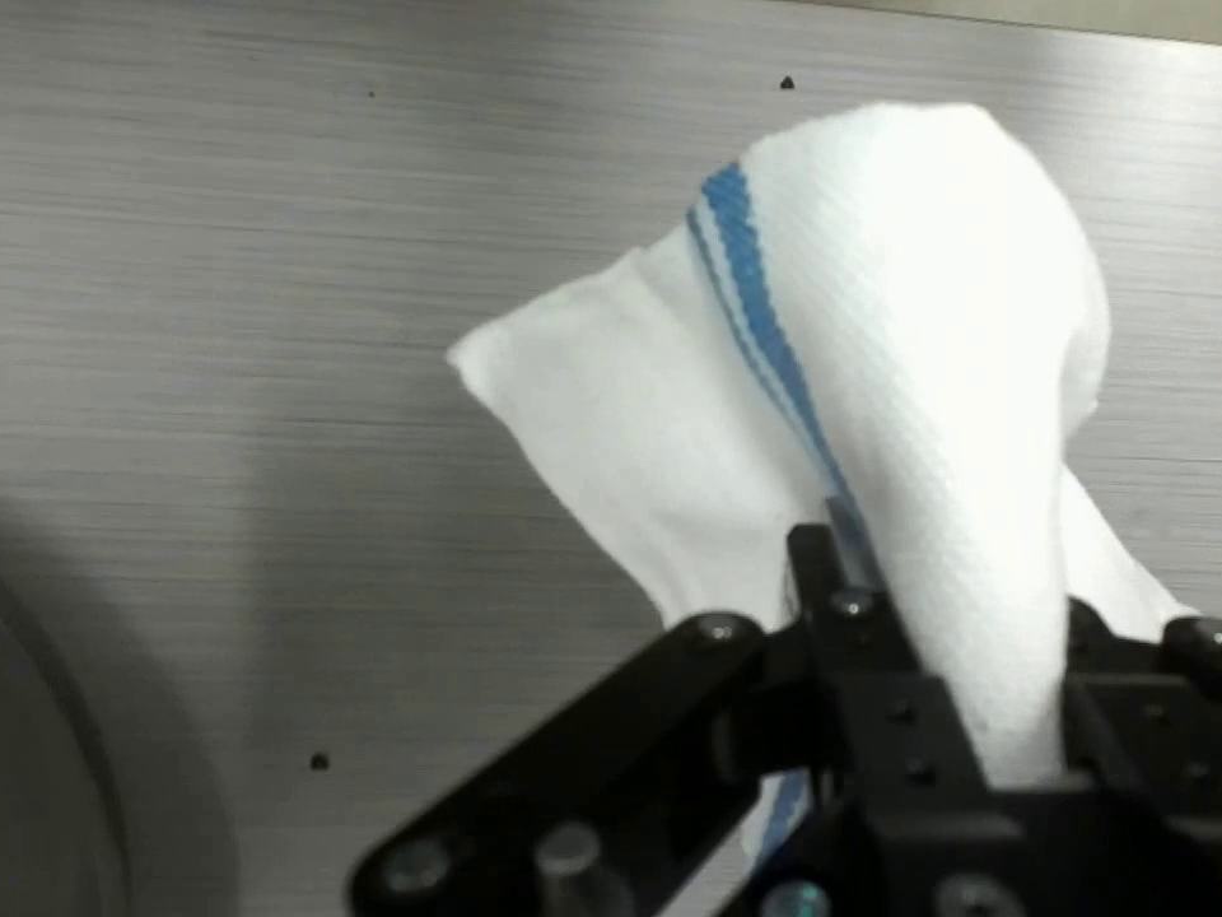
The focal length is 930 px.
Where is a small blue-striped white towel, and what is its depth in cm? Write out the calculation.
Position in the image: (838, 352)
Opposite edges: (695, 203), (1063, 654)
Size in pixels = sqrt((1063 - 695)^2 + (654 - 203)^2) = 582 px
Real size: about 8.7 cm
Depth = focal length * real size / size in pixels = 930 * 8.7 / 582 = 13.9 cm
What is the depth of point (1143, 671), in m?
0.119
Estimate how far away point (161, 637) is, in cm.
29.4
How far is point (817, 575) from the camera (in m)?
0.143
